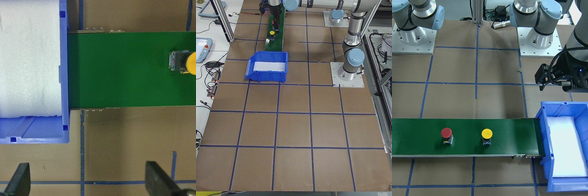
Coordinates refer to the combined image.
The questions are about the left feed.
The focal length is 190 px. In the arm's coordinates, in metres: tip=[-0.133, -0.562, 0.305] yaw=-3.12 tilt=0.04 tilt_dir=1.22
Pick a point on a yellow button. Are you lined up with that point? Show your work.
Yellow button: at (189, 63)
Where the gripper would land: (79, 108)
Gap right in the image ≈ 0.181 m
Gap up in the image ≈ 0.086 m
Image right, in the arm's axes = (cos(yaw), sin(yaw)) = (cos(-3.12), sin(-3.12)) = (-1.000, -0.022)
Image up, in the arm's axes = (-sin(yaw), cos(yaw)) = (0.022, -1.000)
Move = gap right * image right + gap up * image up = 0.181 * (-1.000, -0.022) + 0.086 * (0.022, -1.000) = (-0.179, -0.090) m
Goal = tip + move = (-0.133, -0.562) + (-0.179, -0.090) = (-0.312, -0.652) m
Distance to move = sqrt((-0.179)^2 + (-0.090)^2) = 0.200 m
Lined up (within 0.02 m)? 0.200 >= 0.02, so no
